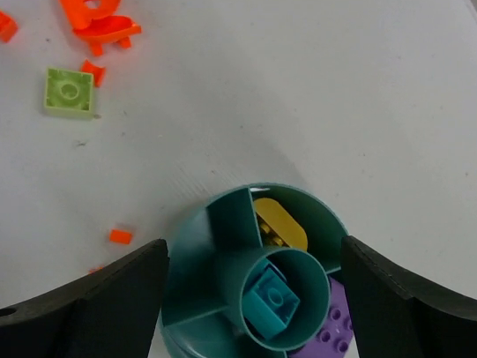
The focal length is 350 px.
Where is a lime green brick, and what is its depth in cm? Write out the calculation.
Position in the image: (69, 88)
Opposite edges: (67, 116), (72, 70)
Apparent size = sqrt((72 - 67)^2 + (116 - 70)^2) = 46 px
True size ≈ 3.5 cm
Distance = focal length * true size / apparent size = 350 * 3.5 / 46 = 26.6 cm
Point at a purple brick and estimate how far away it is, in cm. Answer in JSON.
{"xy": [322, 354], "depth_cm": 23.2}
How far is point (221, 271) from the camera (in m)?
0.247
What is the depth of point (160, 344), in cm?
29.3
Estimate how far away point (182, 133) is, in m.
0.315
